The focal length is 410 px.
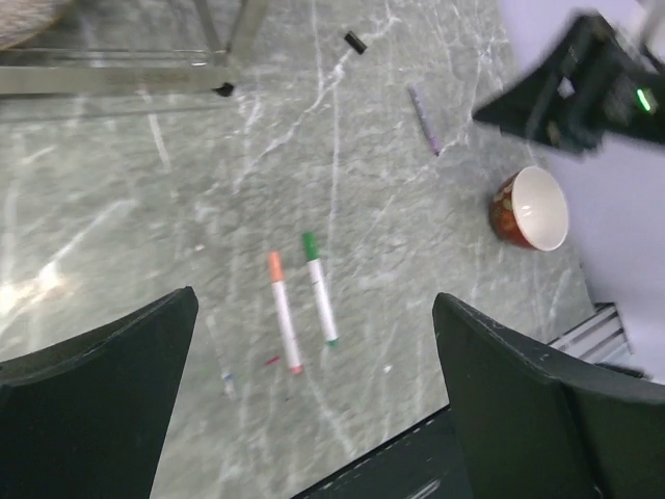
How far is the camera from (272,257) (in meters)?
0.42

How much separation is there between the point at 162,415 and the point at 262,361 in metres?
0.28

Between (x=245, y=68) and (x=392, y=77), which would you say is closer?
(x=245, y=68)

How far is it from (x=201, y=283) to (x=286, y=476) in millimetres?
203

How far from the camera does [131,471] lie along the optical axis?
10.3 centimetres

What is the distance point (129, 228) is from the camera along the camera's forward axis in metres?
0.36

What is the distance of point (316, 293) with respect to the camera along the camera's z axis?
0.43 metres

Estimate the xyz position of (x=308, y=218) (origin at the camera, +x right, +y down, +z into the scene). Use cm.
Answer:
(-2.5, -3.7, 44.7)

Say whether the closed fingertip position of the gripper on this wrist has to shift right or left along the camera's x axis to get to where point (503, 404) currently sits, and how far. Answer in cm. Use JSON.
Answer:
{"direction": "right", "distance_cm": 4.3}

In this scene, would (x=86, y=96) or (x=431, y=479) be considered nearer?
(x=86, y=96)

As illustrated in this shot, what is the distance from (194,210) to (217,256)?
0.05m

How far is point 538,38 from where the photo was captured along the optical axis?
69.1 centimetres

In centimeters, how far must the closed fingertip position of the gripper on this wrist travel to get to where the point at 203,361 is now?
26.1

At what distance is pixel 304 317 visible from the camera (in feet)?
1.40

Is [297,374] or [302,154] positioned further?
[302,154]

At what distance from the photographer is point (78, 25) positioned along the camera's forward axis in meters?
0.37

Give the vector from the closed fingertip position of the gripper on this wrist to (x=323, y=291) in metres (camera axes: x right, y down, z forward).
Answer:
(-0.002, 0.024, 0.284)

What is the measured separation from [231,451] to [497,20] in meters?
0.75

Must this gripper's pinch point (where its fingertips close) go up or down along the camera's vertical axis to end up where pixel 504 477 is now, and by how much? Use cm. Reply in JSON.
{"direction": "down", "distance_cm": 3.1}

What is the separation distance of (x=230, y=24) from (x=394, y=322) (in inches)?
15.03

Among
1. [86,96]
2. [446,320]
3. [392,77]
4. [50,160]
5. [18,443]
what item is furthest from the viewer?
[392,77]

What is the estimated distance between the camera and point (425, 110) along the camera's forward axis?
1.839 feet

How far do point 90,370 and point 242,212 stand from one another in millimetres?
335

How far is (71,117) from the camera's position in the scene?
0.35 m

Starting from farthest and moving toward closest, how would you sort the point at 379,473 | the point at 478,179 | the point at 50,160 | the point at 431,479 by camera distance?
the point at 478,179 → the point at 431,479 → the point at 379,473 → the point at 50,160

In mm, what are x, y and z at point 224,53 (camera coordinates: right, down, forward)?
(-95, -178, 363)

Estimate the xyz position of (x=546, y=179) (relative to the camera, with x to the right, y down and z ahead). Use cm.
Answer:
(30.1, -10.2, 56.6)
